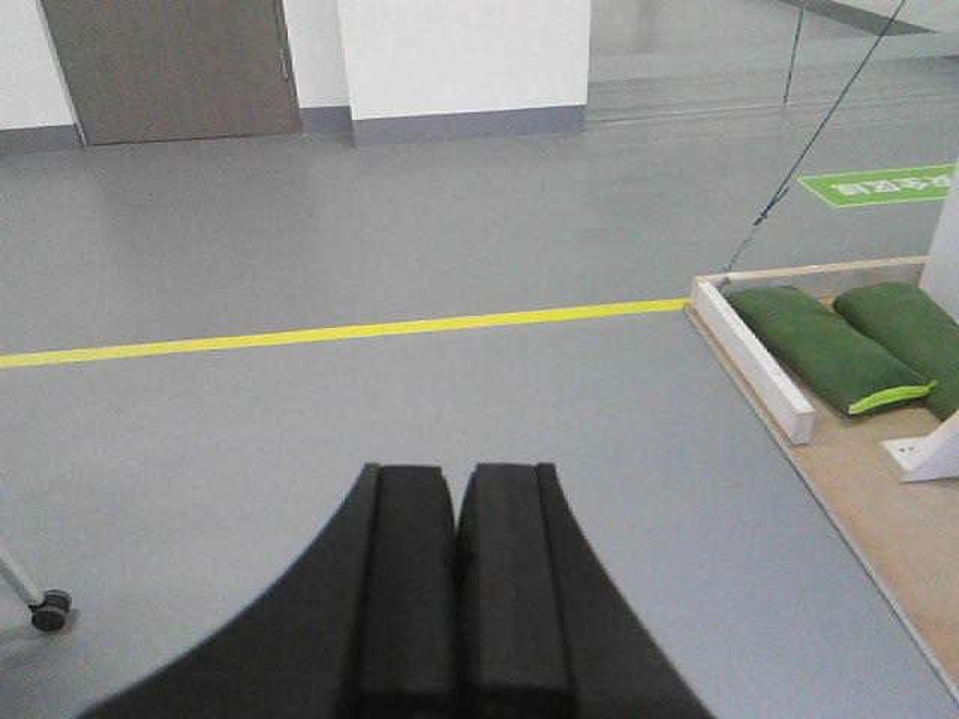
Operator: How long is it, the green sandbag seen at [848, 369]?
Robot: Around 407 mm long.
